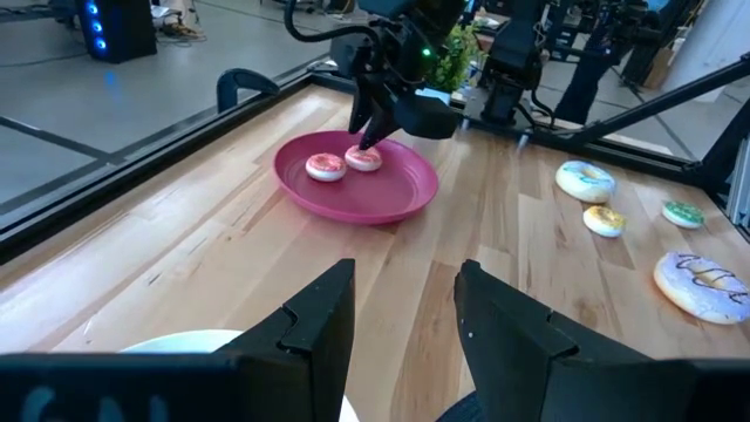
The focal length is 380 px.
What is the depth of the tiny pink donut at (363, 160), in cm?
50.7
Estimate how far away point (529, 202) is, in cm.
51.5
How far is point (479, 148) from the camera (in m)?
0.635
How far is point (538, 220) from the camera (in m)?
0.479
